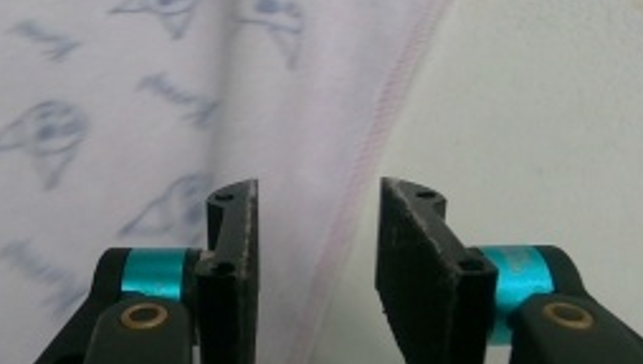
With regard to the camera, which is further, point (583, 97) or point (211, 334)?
point (583, 97)

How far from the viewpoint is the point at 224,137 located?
150 mm

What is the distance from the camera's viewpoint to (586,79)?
0.16 meters

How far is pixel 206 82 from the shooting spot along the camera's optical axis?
0.16m

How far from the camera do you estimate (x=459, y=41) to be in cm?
16.8

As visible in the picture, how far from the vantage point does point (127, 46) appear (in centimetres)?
16.9

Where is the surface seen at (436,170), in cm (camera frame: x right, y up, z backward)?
(2.9, 0.3, -14.5)

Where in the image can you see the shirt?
[3, 66]

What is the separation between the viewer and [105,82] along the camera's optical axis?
6.35 inches

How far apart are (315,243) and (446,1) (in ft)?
0.30

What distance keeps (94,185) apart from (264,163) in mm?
46

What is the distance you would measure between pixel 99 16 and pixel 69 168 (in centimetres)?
5.9

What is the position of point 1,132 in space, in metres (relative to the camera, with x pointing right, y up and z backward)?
(-0.093, 0.015, -0.152)

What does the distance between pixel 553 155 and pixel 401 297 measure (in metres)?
0.07

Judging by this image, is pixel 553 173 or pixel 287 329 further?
pixel 553 173

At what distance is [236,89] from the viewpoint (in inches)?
6.21

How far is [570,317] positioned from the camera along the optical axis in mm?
73

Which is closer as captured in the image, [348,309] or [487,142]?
[348,309]
